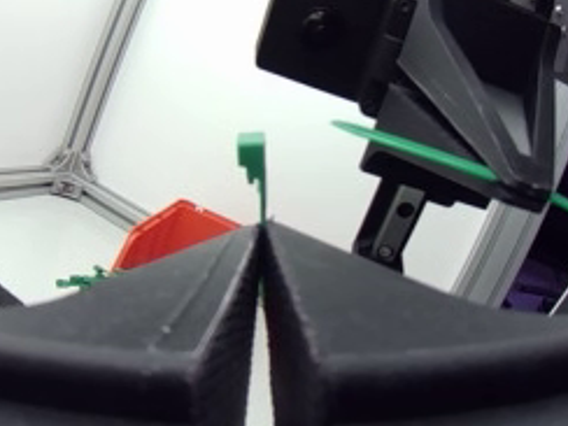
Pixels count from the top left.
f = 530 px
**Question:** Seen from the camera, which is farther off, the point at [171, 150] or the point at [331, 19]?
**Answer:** The point at [171, 150]

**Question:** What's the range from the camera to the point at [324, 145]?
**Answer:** 82.3 centimetres

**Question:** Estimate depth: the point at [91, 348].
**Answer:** 4.3 centimetres

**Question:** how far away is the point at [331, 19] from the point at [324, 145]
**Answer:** 63.8 centimetres

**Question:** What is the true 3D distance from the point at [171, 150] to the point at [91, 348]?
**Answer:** 87.6 centimetres

